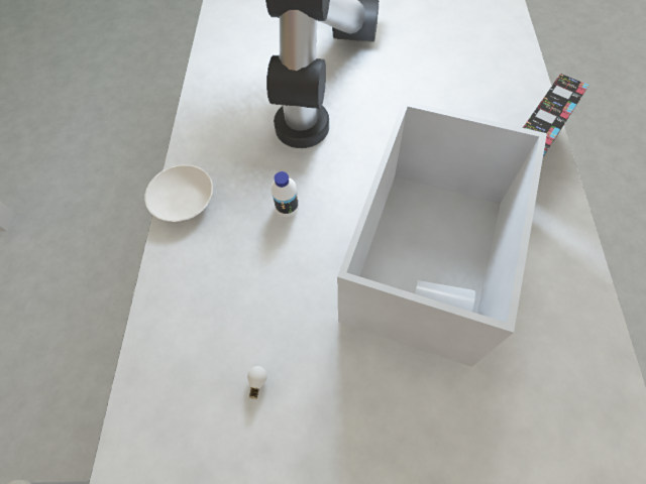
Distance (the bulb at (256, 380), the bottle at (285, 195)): 0.365m.
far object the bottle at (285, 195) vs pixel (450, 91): Pixel (450, 91).
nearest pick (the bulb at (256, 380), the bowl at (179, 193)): The bulb.
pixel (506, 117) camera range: 1.085m.
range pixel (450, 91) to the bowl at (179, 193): 0.725m.
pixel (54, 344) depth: 1.743m.
